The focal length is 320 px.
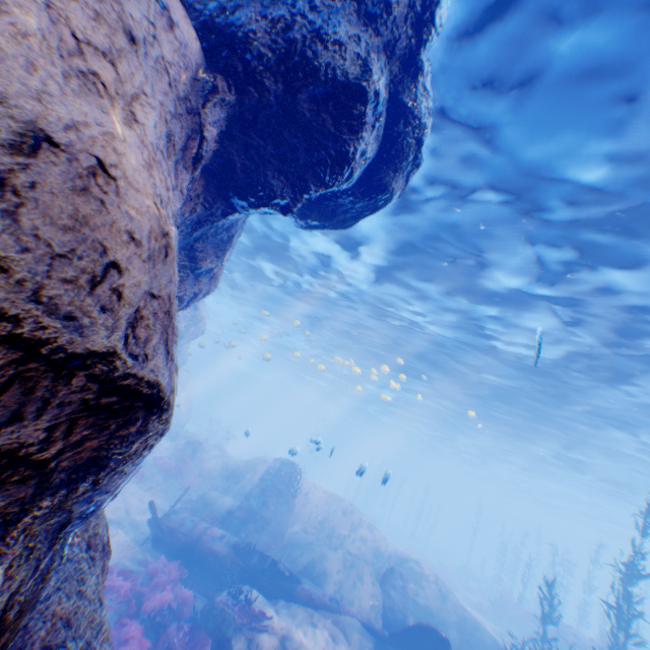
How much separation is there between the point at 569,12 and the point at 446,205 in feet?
15.1

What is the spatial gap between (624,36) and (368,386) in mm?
30345

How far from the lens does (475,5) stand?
565cm

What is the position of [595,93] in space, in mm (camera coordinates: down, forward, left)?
(-4241, 5965, -4968)

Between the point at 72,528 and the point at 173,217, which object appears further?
the point at 173,217

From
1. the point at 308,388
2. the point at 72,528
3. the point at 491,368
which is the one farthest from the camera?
the point at 308,388

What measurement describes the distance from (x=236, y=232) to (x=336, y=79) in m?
3.66

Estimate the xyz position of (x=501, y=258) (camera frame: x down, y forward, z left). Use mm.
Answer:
(-2135, 10430, -5655)

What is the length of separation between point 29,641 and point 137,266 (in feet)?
7.21

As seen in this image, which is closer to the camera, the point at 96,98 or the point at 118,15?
the point at 96,98

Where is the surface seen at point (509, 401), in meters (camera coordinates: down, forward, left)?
(4.81, 20.41, -11.57)

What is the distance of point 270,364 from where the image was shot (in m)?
48.5

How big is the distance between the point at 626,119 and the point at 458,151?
307 centimetres

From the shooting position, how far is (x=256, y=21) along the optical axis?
3395mm

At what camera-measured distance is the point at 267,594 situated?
431 inches

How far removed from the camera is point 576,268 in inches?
373

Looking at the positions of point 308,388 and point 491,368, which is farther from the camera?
point 308,388

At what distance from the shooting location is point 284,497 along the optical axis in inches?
624

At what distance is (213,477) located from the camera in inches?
770

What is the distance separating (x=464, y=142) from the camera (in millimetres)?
7773

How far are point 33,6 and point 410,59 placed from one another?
14.2 ft

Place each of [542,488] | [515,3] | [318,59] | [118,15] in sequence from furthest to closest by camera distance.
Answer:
[542,488], [515,3], [318,59], [118,15]

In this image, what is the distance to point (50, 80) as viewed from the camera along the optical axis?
58.7 inches
